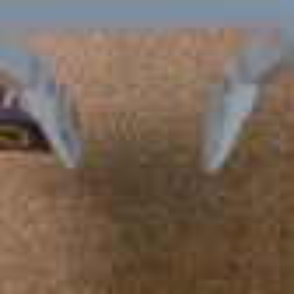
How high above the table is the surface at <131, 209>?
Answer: 0.000 meters.
